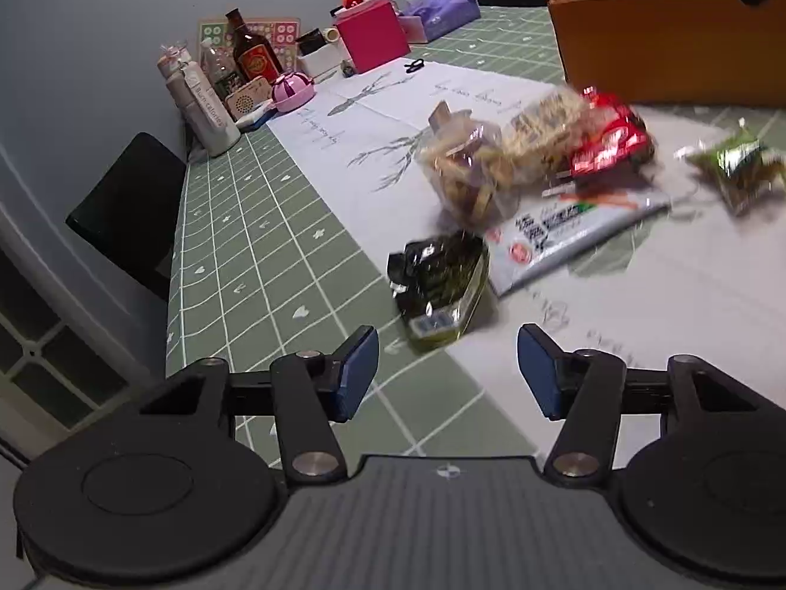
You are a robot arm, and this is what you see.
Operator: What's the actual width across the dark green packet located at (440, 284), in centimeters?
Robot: 6.1 cm
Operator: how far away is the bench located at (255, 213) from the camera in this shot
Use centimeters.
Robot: 52.8 cm
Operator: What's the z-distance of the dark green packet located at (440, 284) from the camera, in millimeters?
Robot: 283 mm
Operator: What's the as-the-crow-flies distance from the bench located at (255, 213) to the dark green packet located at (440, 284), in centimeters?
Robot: 34.6 cm
